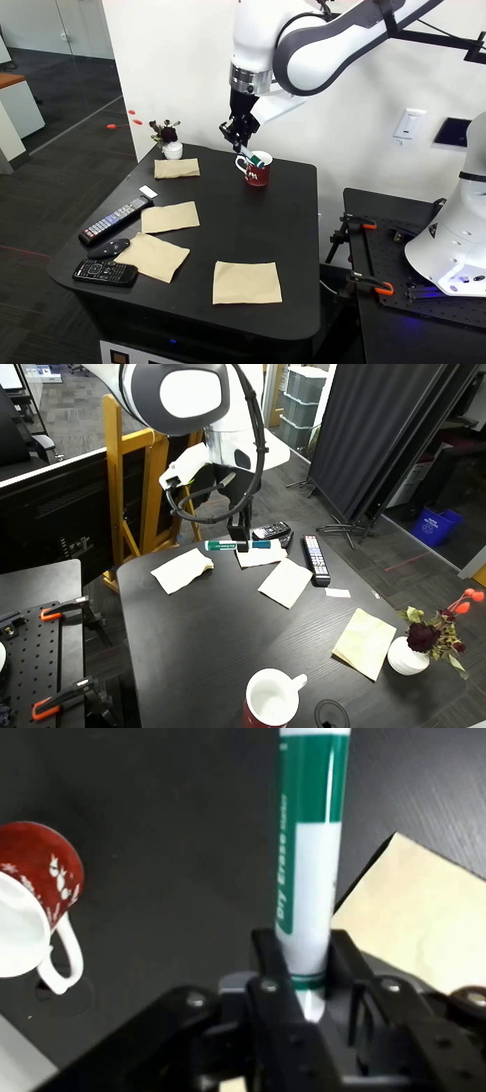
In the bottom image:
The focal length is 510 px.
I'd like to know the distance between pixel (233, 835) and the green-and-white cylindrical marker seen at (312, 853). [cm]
28.3 centimetres
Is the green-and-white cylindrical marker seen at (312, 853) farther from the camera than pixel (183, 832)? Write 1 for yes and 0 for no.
0
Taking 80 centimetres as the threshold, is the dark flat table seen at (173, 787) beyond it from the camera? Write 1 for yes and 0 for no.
0
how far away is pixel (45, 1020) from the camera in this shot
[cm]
52.2 centimetres
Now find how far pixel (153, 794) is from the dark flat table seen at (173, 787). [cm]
1.7 centimetres
